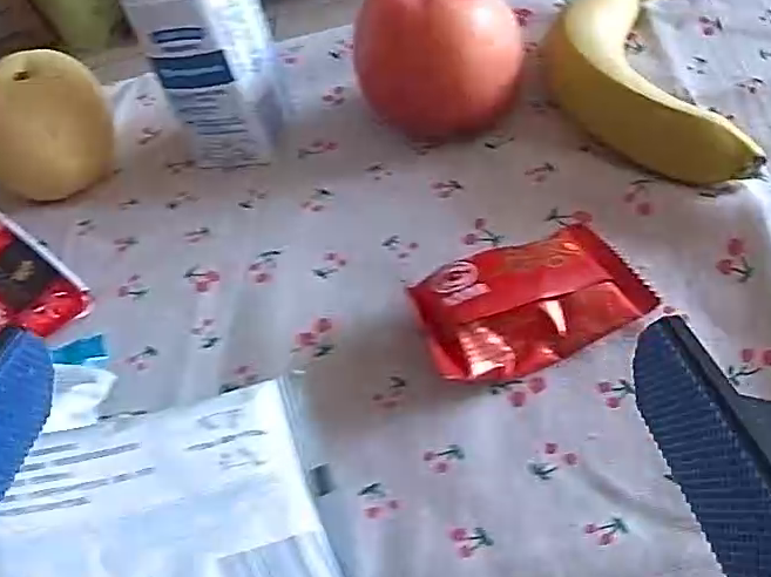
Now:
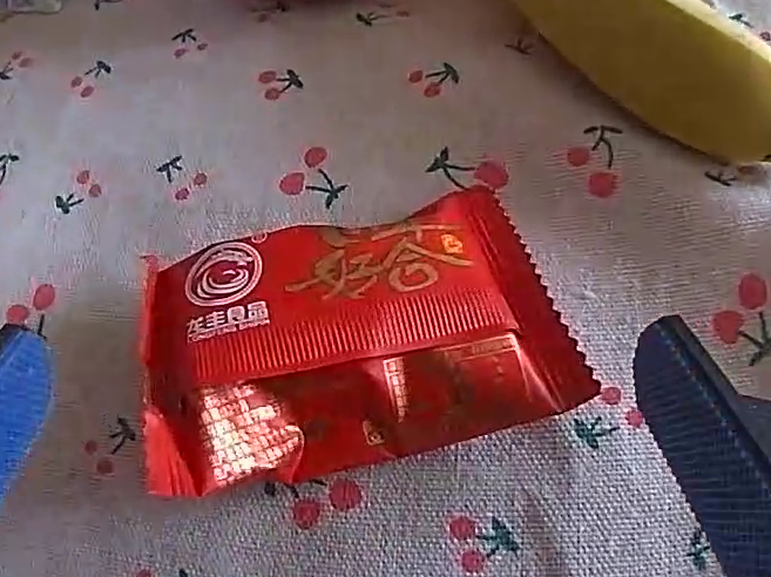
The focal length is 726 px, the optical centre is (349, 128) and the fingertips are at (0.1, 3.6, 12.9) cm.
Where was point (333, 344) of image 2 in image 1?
[523, 294]
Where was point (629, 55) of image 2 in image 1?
[648, 140]
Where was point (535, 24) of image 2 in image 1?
[593, 133]
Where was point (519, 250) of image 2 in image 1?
[606, 247]
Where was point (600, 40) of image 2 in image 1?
[631, 135]
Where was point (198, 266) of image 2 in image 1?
[437, 277]
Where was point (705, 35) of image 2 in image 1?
[690, 120]
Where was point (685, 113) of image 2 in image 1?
[683, 164]
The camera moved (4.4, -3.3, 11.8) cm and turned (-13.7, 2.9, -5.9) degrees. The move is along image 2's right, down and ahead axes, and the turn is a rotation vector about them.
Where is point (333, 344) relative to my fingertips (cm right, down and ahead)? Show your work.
In image 1: (523, 294)
Lens distortion: small
With the camera's turn undone = (523, 294) rotated by (13.7, -2.9, 5.9) degrees = (472, 131)
Parallax in y = 131 − 344 = -213 px
Pixels from centre = 131 − 128 = 3 px
Depth = (focal length × move down − pixels from centre × move ahead) / parallax = (726 × (-3.3) − 3 × 11.8) / (-213) = (-2395.8 − 35.4) / (-213) = -2431.2 / (-213) = 11.4 cm
Right of the camera = (x − centre x) × depth / focal length = (333 − 349) × 11.4 / 726 = -0.3 cm
Down from the camera = (y − centre y) × depth / focal length = (344 − 128) × 11.4 / 726 = 3.4 cm
From the fingertips = (right, down, depth) − fingertips = (-0.3, 3.4, 11.4) − (0.1, 3.6, 12.9) = (-0.4, -0.2, -1.5) cm
Between the fingers? yes
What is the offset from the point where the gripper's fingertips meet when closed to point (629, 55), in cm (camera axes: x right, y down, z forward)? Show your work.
In image 1: (648, 140)
Lens distortion: too large to triangulate
Depth by eye ≈ 15.0 cm
Right of the camera ≈ 6.1 cm
Down from the camera ≈ -1.6 cm
From the fingertips = (right, down, depth) − fingertips = (6.1, -1.6, 15.0) − (0.1, 3.6, 12.9) = (6.0, -5.2, 2.1) cm
Between the fingers? no
